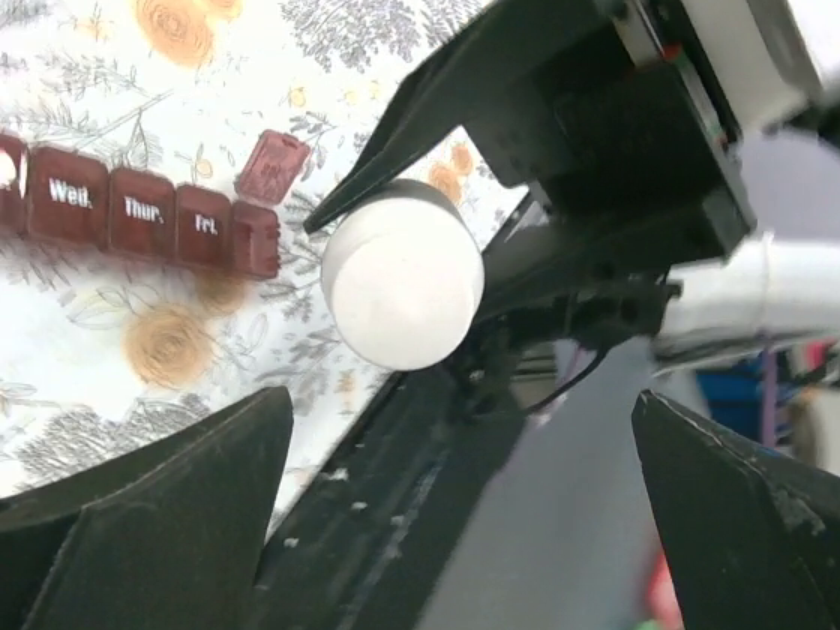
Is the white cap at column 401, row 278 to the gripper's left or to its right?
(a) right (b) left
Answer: b
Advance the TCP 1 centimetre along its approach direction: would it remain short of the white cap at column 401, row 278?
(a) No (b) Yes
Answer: b
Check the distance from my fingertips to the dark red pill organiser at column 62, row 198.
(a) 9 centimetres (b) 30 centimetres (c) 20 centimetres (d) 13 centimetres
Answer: c
